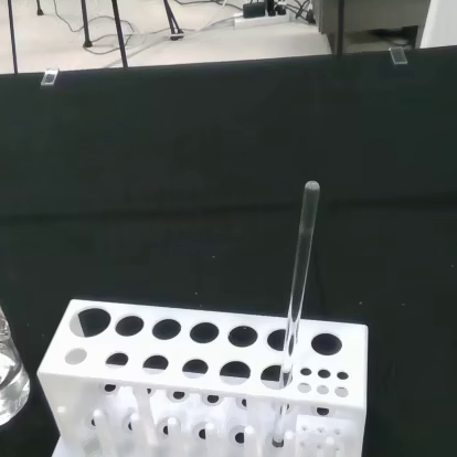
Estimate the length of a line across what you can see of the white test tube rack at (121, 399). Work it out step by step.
Real size ≈ 22.6 cm
Edges: (44, 391), (364, 418)
Size in pixels = √((364 - 44)² + (418 - 391)²) = 321 px
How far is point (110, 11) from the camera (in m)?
2.900
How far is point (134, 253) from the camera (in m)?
0.689
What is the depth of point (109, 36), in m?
2.722
